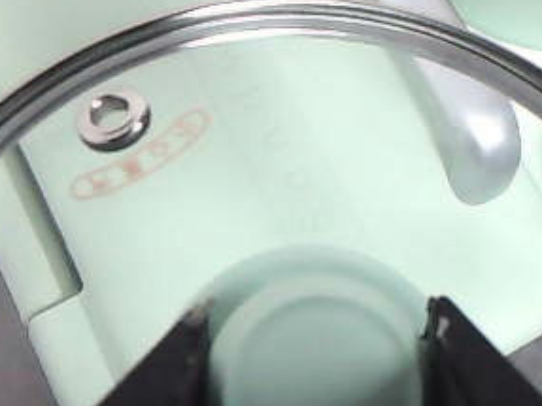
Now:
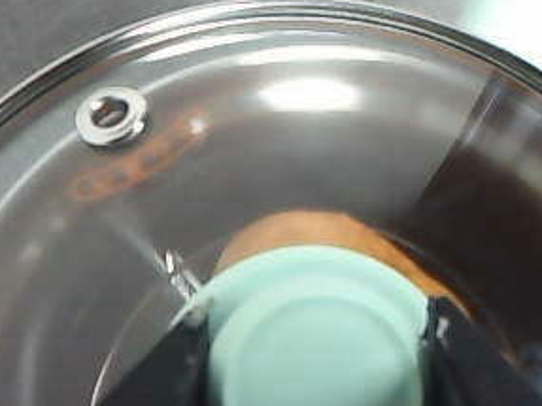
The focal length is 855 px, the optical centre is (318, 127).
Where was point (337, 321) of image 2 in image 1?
moved
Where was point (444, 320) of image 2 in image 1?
on the gripper
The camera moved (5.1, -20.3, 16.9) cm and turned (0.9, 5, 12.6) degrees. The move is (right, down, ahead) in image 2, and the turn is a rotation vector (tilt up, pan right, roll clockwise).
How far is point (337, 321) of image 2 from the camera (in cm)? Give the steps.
Same point in image 1: it moved, so can't triangulate
Estimated depth: about 11.3 cm
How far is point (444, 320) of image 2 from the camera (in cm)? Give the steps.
Same point in image 1: it moves with the camera, so can't triangulate
Estimated depth: about 11.2 cm
